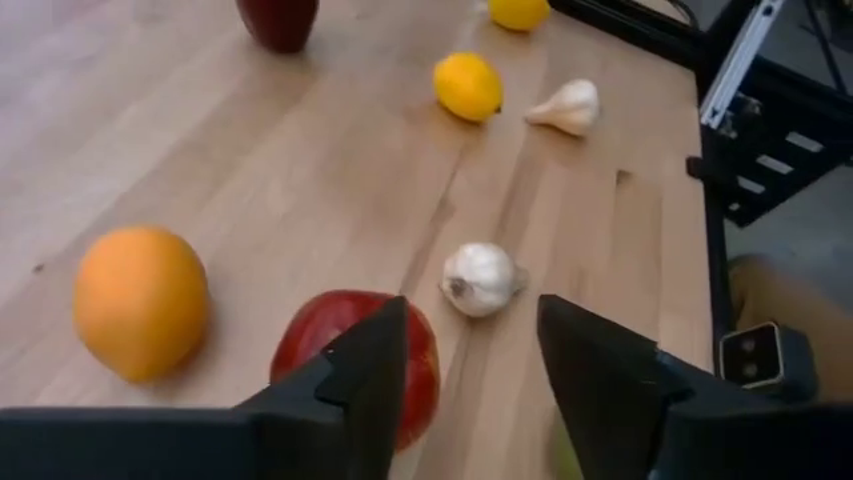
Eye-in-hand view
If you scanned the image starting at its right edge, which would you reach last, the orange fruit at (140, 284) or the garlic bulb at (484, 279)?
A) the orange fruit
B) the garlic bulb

A

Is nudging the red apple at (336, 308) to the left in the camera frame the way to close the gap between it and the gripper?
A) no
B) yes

A

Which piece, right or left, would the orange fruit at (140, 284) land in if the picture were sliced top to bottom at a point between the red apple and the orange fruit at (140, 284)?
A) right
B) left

B

